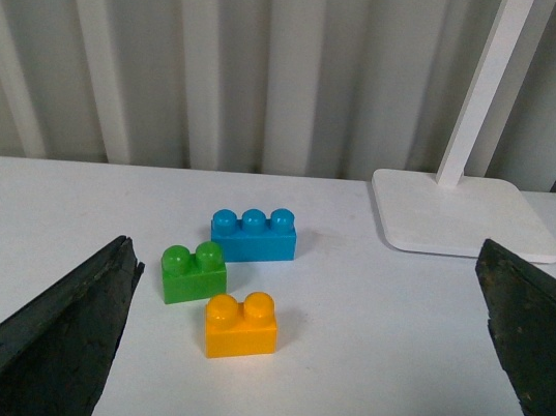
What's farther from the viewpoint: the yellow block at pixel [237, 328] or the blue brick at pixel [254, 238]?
The blue brick, I'd say.
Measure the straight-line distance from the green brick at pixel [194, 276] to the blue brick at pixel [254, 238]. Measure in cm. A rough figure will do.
It's about 9 centimeters.
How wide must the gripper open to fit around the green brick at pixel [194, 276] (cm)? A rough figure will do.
Approximately 6 centimeters.
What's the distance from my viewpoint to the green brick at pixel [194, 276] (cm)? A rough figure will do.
It's roughly 41 centimeters from the lens.
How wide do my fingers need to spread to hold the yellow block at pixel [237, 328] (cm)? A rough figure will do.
Something like 6 centimeters.
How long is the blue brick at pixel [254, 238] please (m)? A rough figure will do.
About 0.10 meters.
